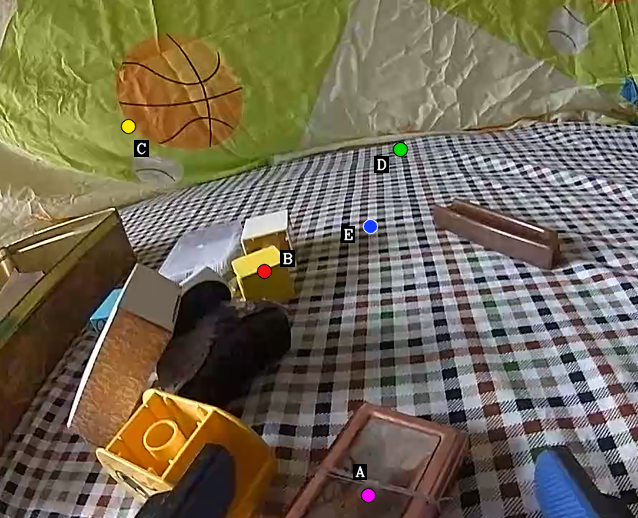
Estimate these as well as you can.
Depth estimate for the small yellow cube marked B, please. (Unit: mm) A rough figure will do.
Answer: 251
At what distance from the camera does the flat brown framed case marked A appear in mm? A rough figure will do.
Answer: 118
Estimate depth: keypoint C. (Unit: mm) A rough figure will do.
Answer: 505
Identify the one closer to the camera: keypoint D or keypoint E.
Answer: keypoint E
